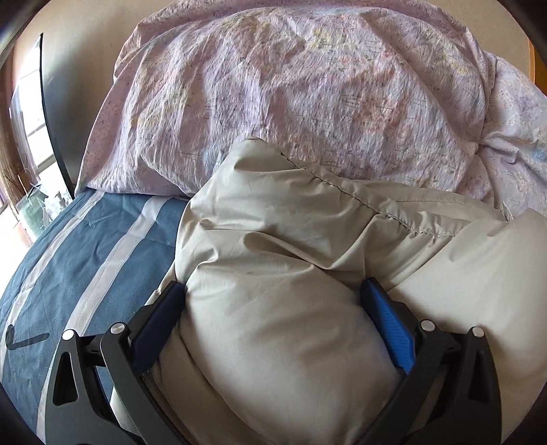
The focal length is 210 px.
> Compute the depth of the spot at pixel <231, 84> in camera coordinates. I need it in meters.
around 0.153m
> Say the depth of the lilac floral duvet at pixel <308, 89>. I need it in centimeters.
around 14.0cm
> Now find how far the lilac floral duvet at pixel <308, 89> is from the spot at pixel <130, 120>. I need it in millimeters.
around 195mm
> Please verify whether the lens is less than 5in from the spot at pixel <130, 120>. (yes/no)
no
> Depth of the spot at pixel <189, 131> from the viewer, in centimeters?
around 16.7cm
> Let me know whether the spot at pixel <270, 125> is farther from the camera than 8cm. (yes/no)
yes
